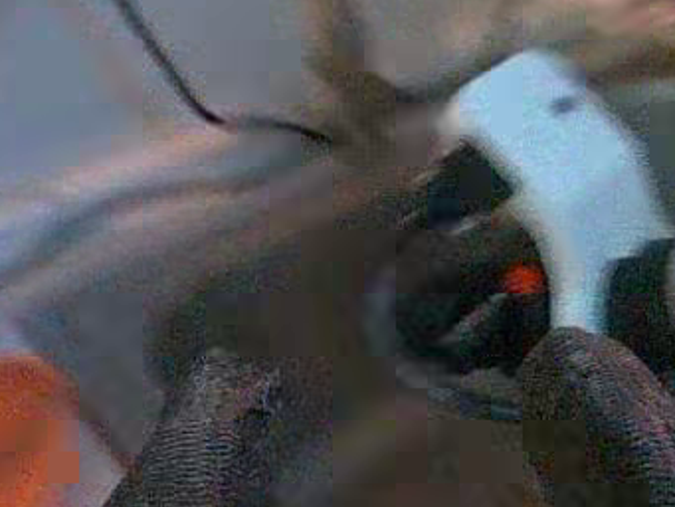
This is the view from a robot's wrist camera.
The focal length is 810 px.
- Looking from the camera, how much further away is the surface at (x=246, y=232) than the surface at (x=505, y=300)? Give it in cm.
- 22.8 centimeters
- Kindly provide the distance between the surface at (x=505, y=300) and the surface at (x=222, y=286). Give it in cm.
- 21.6 centimeters
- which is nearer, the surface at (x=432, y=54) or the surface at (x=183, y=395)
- the surface at (x=183, y=395)
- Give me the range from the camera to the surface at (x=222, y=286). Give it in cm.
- 43.5 centimeters
